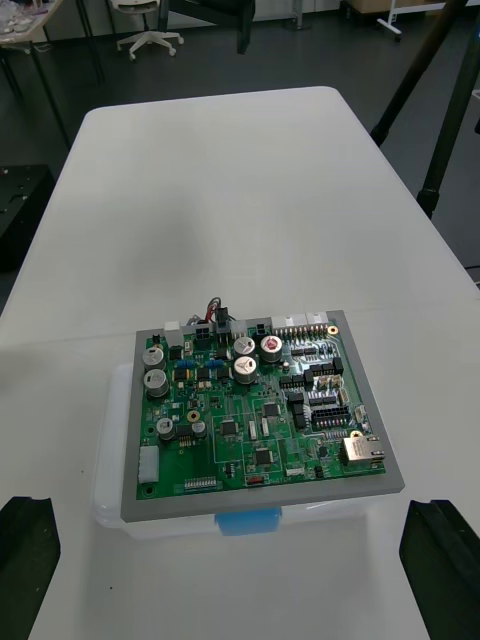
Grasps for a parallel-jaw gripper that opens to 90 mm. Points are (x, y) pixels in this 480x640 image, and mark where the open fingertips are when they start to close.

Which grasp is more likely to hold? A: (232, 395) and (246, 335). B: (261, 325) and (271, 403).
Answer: A

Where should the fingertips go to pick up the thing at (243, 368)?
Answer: [[242, 328], [247, 406]]

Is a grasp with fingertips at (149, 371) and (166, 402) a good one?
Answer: No

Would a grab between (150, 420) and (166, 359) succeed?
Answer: No

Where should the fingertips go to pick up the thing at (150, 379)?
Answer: [[138, 395], [176, 378]]

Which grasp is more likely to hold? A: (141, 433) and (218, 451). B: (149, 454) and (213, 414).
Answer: A

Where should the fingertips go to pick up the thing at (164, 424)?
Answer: [[147, 429], [218, 438]]

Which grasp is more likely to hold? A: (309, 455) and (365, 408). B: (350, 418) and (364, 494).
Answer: B

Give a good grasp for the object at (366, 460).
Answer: [[353, 428], [366, 481]]

